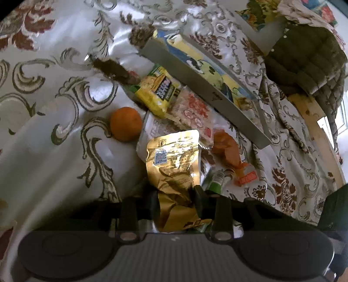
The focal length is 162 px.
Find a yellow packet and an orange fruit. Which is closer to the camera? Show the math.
Yellow packet: at (157, 91), depth ≈ 20.3 cm
Orange fruit: at (126, 123), depth ≈ 14.4 cm
Compare the depths: 14.4 < 20.3
Answer: orange fruit
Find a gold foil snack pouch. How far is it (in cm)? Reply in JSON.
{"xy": [174, 158], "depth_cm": 14.0}
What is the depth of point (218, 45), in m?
0.54
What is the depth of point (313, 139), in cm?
51.8
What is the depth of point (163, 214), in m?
0.13
